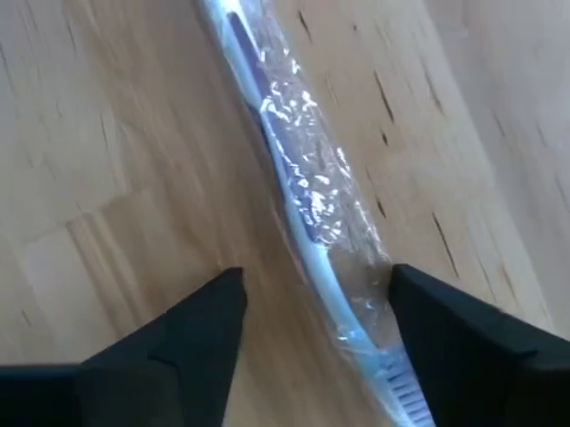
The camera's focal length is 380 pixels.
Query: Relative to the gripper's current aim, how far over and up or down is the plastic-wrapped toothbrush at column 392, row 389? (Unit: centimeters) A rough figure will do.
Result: 2 to the right; 2 down
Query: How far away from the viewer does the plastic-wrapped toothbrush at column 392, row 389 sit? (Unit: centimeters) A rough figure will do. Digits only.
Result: 10
